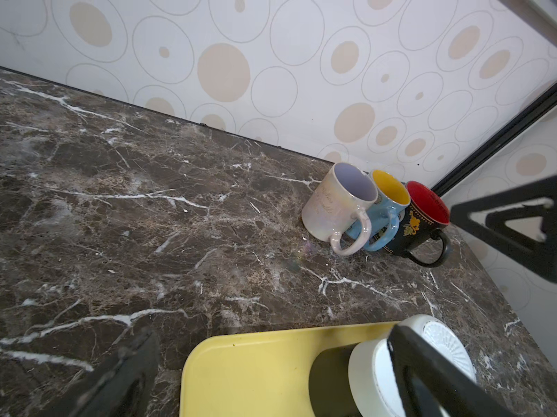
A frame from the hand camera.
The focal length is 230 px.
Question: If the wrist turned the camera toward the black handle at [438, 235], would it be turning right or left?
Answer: right

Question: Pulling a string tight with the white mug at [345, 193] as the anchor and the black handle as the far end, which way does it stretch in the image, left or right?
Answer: right

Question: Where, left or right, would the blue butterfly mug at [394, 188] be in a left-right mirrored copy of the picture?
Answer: left

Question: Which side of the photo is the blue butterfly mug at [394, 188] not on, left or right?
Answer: left

